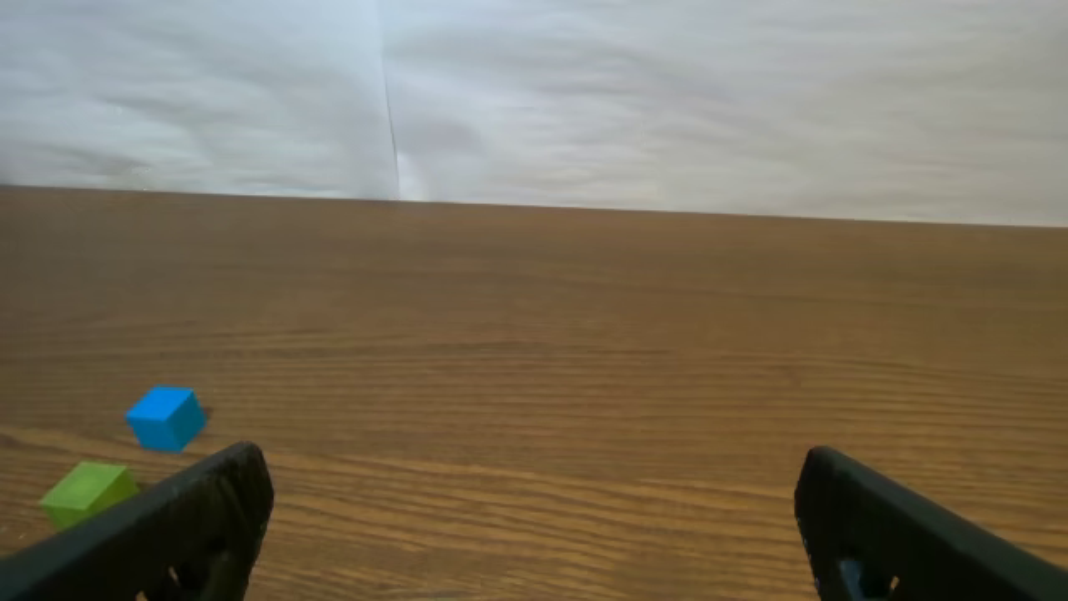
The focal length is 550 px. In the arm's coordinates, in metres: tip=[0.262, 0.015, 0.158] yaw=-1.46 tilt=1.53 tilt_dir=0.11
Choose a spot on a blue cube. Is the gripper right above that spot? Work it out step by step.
Blue cube: at (166, 419)
Going straight down, the gripper lands: below the picture
Error right in the picture ≈ -0.216 m
Error up in the picture ≈ 0.164 m
Picture right, in the arm's axes = (cos(yaw), sin(yaw)) = (cos(-1.46), sin(-1.46)) = (0.111, -0.994)
Picture up, in the arm's axes = (-sin(yaw), cos(yaw)) = (0.994, 0.111)
Move = error right · picture right + error up · picture up = -0.216 · (0.111, -0.994) + 0.164 · (0.994, 0.111) = (0.139, 0.233) m
Target = tip + move = (0.262, 0.015) + (0.139, 0.233) = (0.401, 0.248) m
Length of the move = √(0.139² + 0.233²) = 0.271 m
Lined up (within 0.02 m)? 0.271 ≥ 0.02, so no
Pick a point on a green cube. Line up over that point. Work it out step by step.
Green cube: at (89, 489)
Going straight down, the gripper lands: below the picture
Error right in the picture ≈ -0.222 m
Error up in the picture ≈ 0.110 m
Picture right, in the arm's axes = (cos(yaw), sin(yaw)) = (cos(-1.46), sin(-1.46)) = (0.111, -0.994)
Picture up, in the arm's axes = (-sin(yaw), cos(yaw)) = (0.994, 0.111)
Move = error right · picture right + error up · picture up = -0.222 · (0.111, -0.994) + 0.110 · (0.994, 0.111) = (0.085, 0.233) m
Target = tip + move = (0.262, 0.015) + (0.085, 0.233) = (0.347, 0.248) m
Length of the move = √(0.085² + 0.233²) = 0.248 m
Lined up before the move (within 0.02 m)? 0.248 ≥ 0.02, so no
